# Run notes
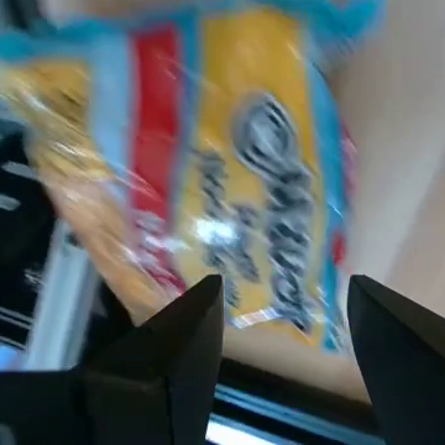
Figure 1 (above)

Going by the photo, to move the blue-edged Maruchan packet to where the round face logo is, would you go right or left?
Right.
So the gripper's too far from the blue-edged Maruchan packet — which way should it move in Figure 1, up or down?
Up.
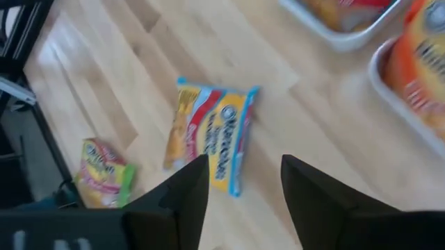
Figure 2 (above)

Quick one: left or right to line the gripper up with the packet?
Left.
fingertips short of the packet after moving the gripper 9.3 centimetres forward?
Yes.
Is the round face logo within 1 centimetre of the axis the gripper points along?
No.
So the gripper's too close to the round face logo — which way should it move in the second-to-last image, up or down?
Down.
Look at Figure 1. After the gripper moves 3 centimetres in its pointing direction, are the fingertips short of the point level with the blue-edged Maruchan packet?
No.
